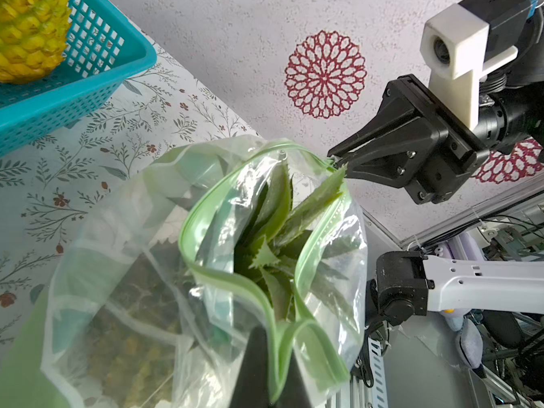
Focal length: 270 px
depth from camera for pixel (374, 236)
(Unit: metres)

0.70 metres

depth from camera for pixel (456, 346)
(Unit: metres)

0.68 metres

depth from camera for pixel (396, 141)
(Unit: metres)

0.21 metres

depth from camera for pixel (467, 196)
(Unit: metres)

0.65 metres

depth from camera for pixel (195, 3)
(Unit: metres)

0.53 metres

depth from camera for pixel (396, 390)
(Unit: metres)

0.47 metres

